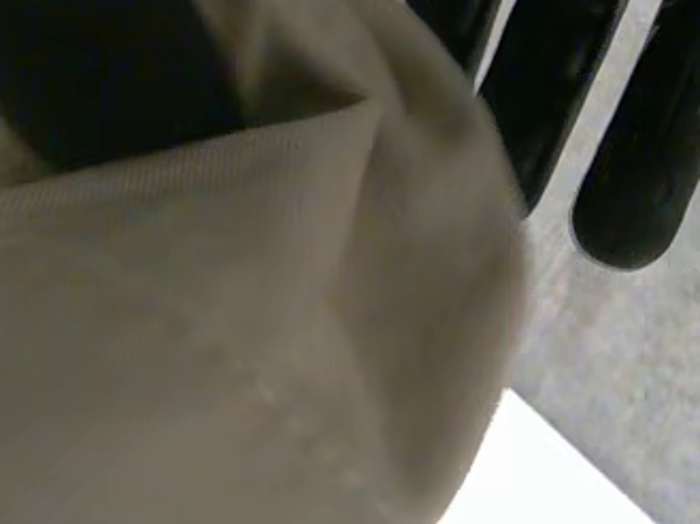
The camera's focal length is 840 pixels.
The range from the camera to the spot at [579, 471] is 23.5 inches.
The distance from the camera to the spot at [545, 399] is 25.2 inches.
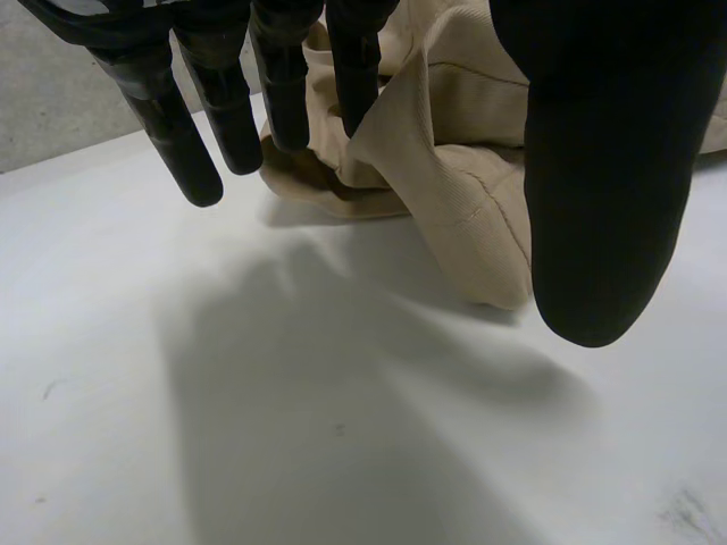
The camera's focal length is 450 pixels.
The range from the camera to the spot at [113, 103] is 22.2 inches.
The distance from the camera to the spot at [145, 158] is 19.2 inches.
